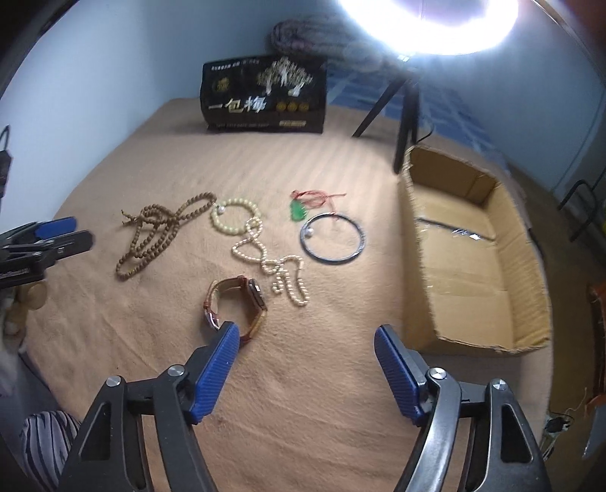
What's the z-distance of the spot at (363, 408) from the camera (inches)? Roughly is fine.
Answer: 7 inches
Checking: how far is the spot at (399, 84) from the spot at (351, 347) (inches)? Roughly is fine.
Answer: 15 inches
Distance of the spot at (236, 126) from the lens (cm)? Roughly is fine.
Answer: 38 centimeters
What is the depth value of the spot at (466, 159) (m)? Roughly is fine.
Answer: 0.38 meters
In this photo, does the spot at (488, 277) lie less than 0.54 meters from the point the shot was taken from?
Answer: Yes
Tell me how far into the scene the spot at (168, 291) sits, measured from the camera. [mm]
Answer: 218 millimeters
